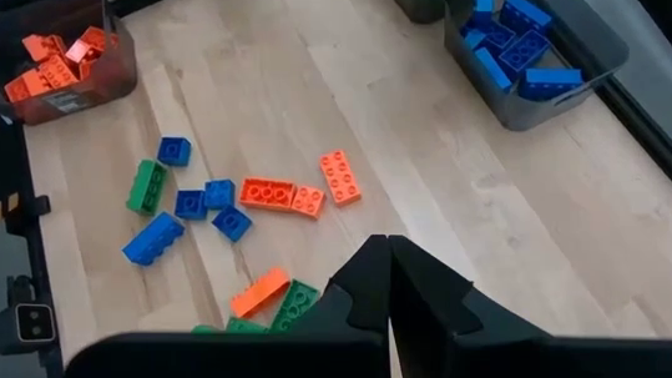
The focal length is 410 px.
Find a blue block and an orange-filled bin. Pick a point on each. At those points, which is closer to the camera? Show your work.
Blue block: pixel (146, 246), depth ≈ 46.3 cm
Orange-filled bin: pixel (44, 67), depth ≈ 55.1 cm
Depths: 46.3 < 55.1
Closer: blue block
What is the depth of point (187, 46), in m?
0.61
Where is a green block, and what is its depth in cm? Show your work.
Pixel: (148, 180)
Opposite edges: (138, 213), (156, 162)
Apparent size = √((156 − 138)² + (213 − 162)²) = 54 px
True size ≈ 6.7 cm
Distance from the camera = focal length × true size / apparent size = 410 × 6.7 / 54 = 50.9 cm
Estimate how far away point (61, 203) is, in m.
0.53
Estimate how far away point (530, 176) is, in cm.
48.4
